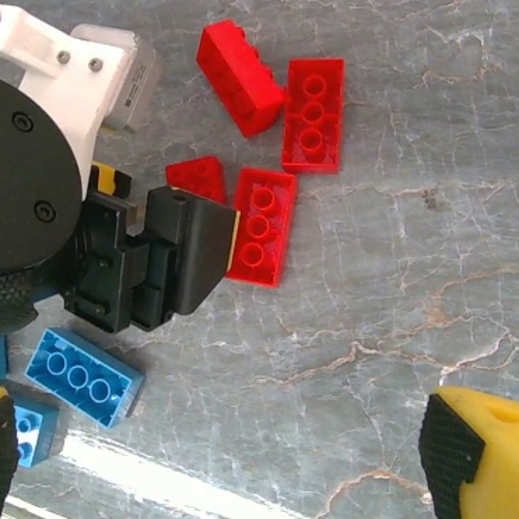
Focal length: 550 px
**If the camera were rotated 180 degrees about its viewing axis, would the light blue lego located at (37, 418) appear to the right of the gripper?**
yes

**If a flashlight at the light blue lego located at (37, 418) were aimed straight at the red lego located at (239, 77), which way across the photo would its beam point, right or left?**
right

